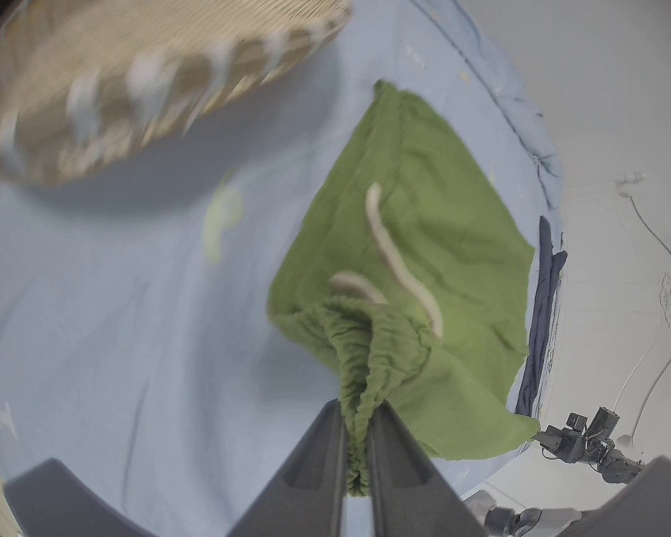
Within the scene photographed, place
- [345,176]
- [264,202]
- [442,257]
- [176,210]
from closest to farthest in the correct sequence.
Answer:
[176,210], [264,202], [345,176], [442,257]

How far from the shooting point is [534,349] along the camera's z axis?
432mm

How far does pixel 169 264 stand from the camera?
105 millimetres

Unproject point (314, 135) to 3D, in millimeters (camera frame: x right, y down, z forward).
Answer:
(-17, -99, 152)

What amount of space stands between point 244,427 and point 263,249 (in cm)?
11.6

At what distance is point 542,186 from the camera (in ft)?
1.971

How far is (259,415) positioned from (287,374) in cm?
3.5

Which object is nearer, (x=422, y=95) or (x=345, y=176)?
(x=345, y=176)

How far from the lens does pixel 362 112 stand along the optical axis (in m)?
0.178

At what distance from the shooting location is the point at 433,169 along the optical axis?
20.5 centimetres

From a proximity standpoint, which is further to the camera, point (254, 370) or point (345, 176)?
point (345, 176)

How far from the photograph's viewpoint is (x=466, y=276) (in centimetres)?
22.2

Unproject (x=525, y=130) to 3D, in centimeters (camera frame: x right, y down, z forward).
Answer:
(56.7, -44.7, 46.7)

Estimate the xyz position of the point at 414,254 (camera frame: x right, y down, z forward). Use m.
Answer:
(0.067, -0.013, 0.181)

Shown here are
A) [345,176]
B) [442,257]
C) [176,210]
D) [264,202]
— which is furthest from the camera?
[442,257]

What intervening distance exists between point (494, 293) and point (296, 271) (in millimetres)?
279

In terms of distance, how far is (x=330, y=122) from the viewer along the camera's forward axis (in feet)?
0.525

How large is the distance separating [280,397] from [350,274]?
0.096m

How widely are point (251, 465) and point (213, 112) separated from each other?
23.8 cm

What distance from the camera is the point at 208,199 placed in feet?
0.383

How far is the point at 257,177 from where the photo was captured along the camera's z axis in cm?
13.2

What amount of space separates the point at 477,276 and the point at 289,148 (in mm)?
243
